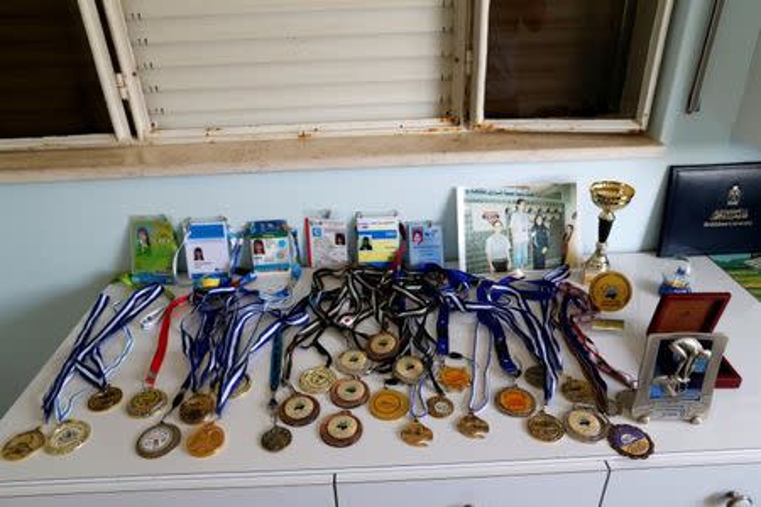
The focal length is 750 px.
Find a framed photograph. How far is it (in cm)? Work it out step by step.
Position in the image: (518, 227)
Endpoints: (457, 230), (577, 225)
Size in pixels = √((577 − 457)² + (230 − 225)²) = 120 px
Actual size ≈ 23.0 cm
Distance = focal length × actual size ÷ size in pixels = 750 × 23.0 ÷ 120 = 143.8 cm
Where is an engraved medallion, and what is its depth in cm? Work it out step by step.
Position in the image: (629, 441)
Endpoints: (609, 431), (653, 450)
Size in pixels = √((653 − 609)² + (450 − 431)²) = 48 px
Actual size ≈ 6.8 cm
Distance = focal length × actual size ÷ size in pixels = 750 × 6.8 ÷ 48 = 106.2 cm
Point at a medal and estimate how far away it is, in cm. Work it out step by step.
Position in the image: (158, 441)
Endpoints: (137, 452), (178, 430)
Size in pixels = √((178 − 137)² + (452 − 430)²) = 47 px
Actual size ≈ 6.7 cm
Distance = focal length × actual size ÷ size in pixels = 750 × 6.7 ÷ 47 = 106.9 cm
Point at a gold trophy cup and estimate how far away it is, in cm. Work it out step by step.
Position in the image: (606, 218)
Endpoints: (587, 283), (614, 181)
Size in pixels = √((614 − 587)² + (283 − 181)²) = 106 px
Actual size ≈ 18.8 cm
Distance = focal length × actual size ÷ size in pixels = 750 × 18.8 ÷ 106 = 133.0 cm
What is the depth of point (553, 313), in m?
1.32
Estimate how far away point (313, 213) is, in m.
1.46
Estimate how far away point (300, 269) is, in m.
1.46
